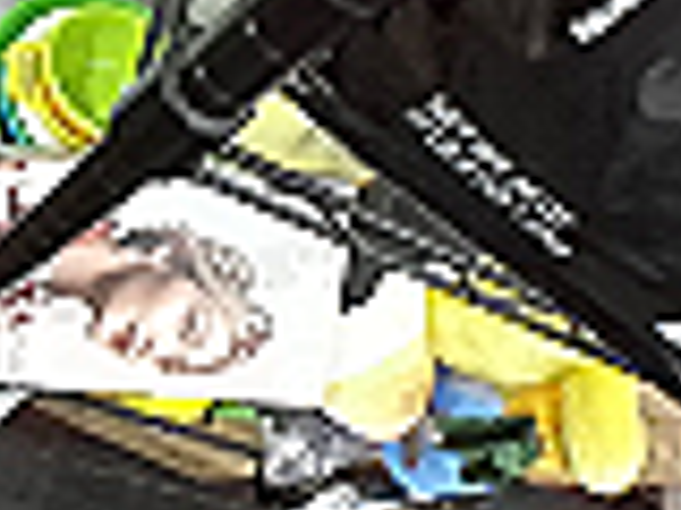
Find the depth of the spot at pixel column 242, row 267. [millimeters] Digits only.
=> 518
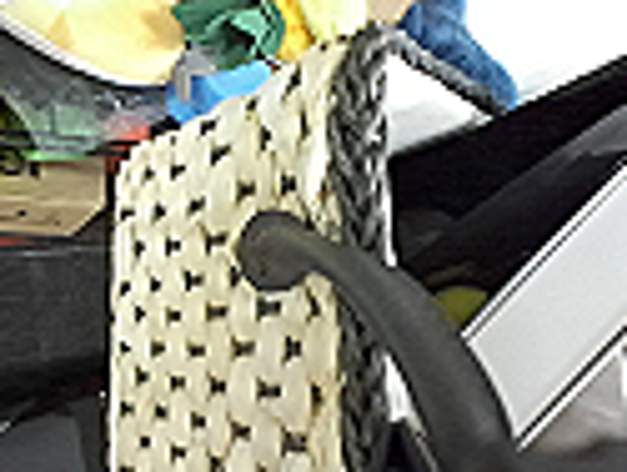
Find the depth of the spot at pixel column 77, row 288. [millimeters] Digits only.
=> 936
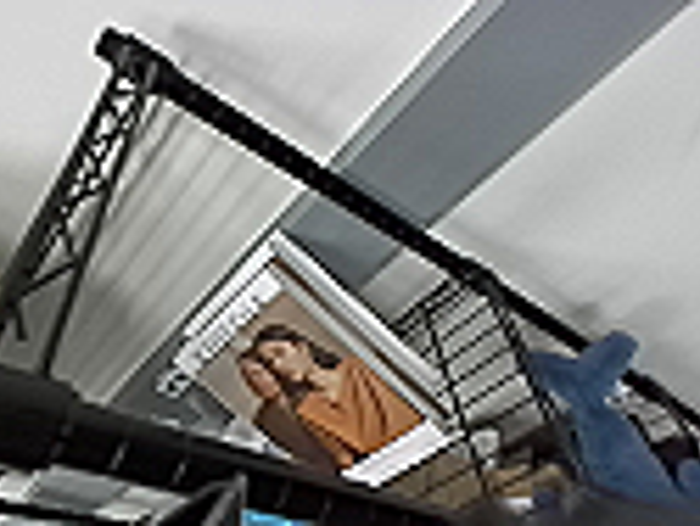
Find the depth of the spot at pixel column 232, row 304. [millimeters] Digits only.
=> 511
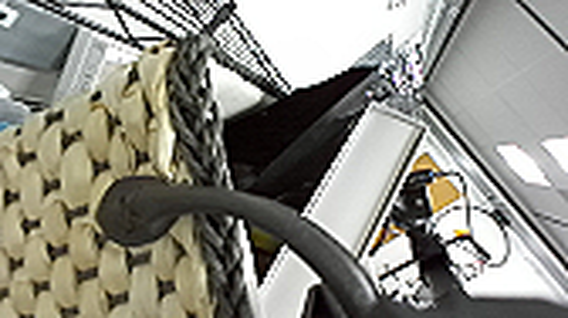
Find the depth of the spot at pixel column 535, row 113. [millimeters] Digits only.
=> 2155
